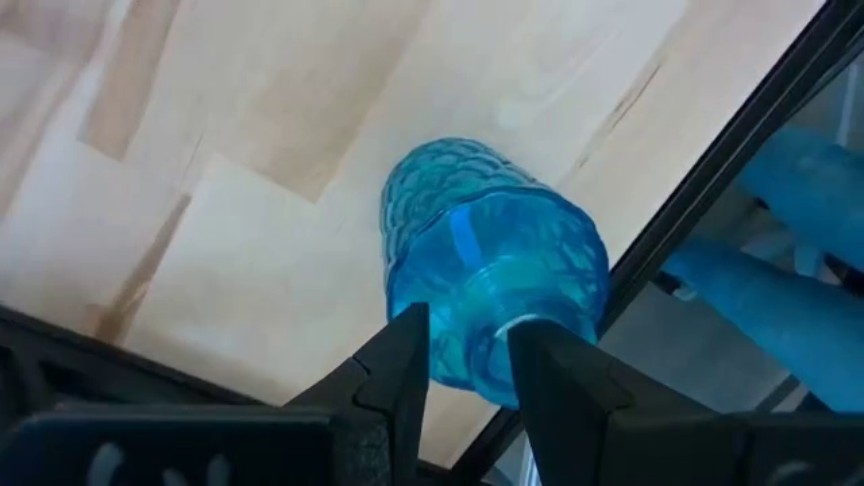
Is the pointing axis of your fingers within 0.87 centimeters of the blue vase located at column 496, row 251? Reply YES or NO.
NO
